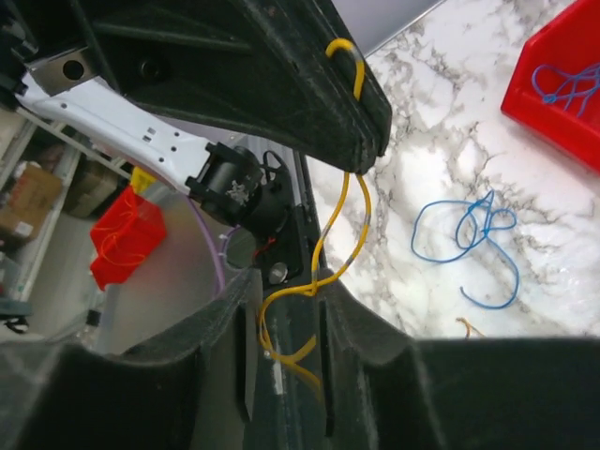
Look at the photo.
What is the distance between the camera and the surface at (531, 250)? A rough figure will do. 31 cm
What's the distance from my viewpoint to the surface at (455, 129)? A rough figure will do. 42 cm
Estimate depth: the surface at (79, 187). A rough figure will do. 203 cm
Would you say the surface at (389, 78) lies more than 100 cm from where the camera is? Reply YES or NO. NO
